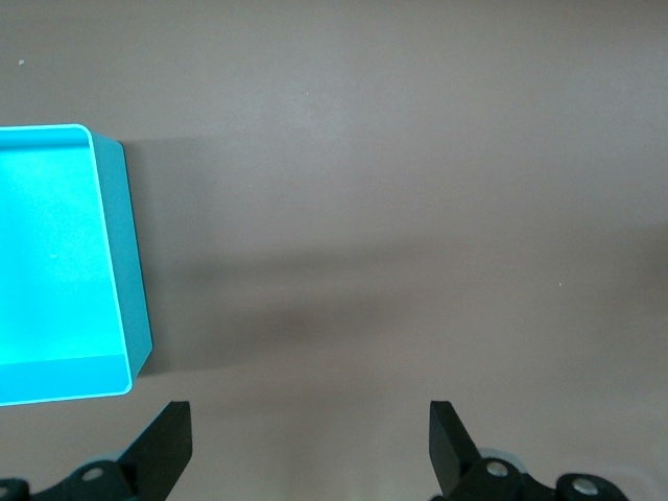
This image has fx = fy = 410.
Where in the image do you see the bin, and how far from the camera (in centimetres)?
Answer: x=120, y=240, 50.3 centimeters
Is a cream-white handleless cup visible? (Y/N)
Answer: N
